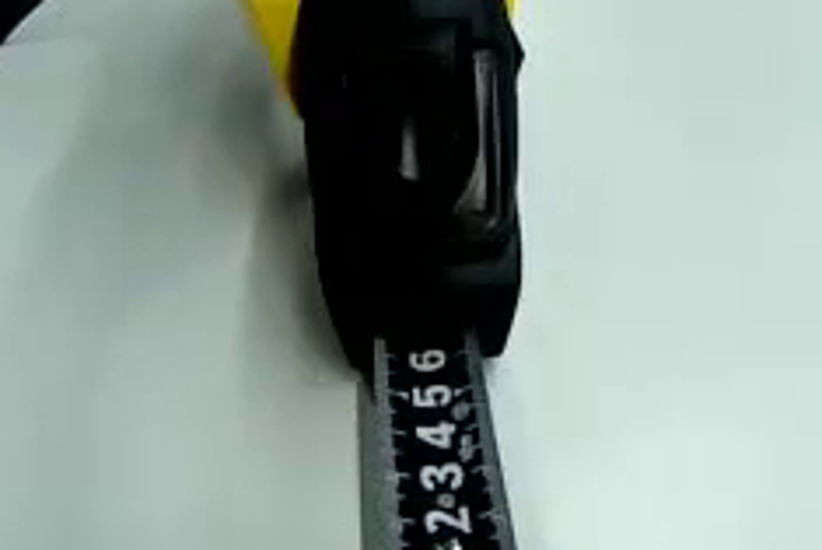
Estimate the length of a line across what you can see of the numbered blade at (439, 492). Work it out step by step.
Real span ≈ 2.5 cm
Opposite edges: (369, 507), (500, 481)
Span in the image = √((500 − 369)² + (507 − 481)²) = 134 px
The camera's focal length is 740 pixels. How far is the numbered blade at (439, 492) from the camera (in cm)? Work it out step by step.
Depth = focal length × real span / span in the image = 740 × 2.5 / 134 = 13.8 cm
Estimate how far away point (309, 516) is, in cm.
14.9
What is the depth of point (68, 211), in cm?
22.3
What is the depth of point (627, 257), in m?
0.208
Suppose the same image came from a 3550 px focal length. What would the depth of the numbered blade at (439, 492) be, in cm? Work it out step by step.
Depth = focal length × real span / span in the image = 3550 × 2.5 / 134 = 66.2 cm
